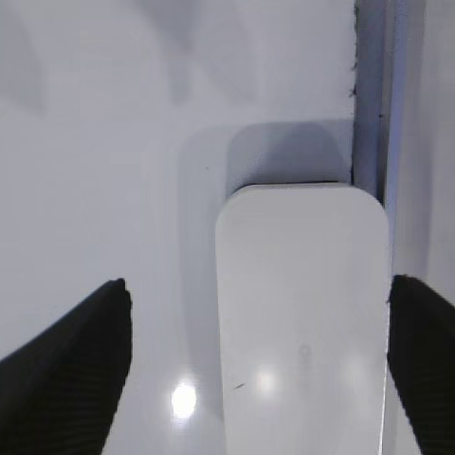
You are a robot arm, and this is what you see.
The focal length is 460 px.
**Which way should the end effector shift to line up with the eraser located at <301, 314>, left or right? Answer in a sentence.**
To reach the eraser located at <301, 314>, the hand has to go right.

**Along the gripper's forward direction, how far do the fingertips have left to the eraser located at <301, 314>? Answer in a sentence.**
Along where the gripper points, the separation between its tips and the eraser located at <301, 314> is 4.3 centimetres.

